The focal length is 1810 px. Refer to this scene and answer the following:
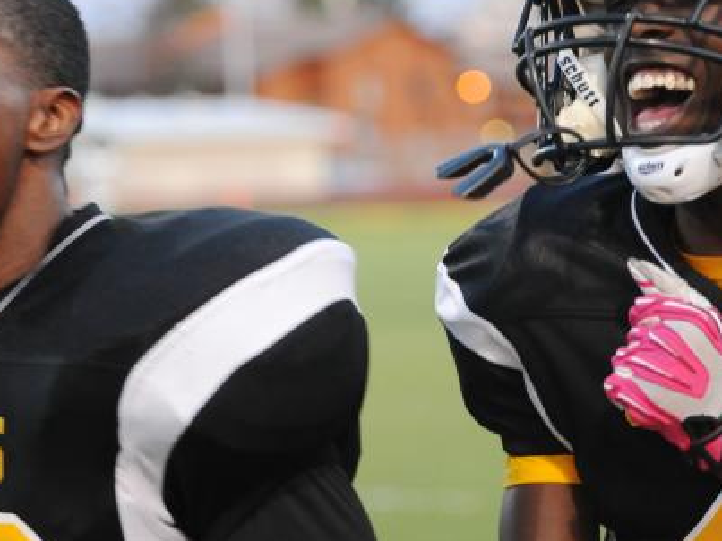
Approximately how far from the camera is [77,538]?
252cm

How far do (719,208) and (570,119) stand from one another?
0.83ft

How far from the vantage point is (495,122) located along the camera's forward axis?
1861 inches

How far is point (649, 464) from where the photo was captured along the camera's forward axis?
2623mm

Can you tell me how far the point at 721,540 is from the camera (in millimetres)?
2560

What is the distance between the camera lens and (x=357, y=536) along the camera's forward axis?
100 inches

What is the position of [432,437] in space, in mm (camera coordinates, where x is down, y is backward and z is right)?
(792, -8575, 339)

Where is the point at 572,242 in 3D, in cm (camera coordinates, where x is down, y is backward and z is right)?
(-4, -272, 32)

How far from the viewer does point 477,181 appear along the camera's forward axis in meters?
2.76

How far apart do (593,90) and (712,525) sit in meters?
0.65

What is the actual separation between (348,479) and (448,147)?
42.5 m

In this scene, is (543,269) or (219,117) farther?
(219,117)

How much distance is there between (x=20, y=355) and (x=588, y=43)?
919 mm

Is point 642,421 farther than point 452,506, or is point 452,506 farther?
point 452,506

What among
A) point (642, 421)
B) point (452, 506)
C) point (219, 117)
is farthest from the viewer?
point (219, 117)

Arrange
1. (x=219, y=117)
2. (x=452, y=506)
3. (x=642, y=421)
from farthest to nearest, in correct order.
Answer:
(x=219, y=117) → (x=452, y=506) → (x=642, y=421)

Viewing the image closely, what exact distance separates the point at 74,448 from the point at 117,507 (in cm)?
10

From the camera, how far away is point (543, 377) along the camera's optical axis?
270 cm

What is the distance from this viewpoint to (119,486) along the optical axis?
8.24ft

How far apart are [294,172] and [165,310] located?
134 ft

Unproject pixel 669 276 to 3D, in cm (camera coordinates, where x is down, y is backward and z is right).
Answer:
(1, -252, 43)

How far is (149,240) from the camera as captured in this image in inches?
105

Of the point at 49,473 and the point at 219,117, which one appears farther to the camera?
the point at 219,117
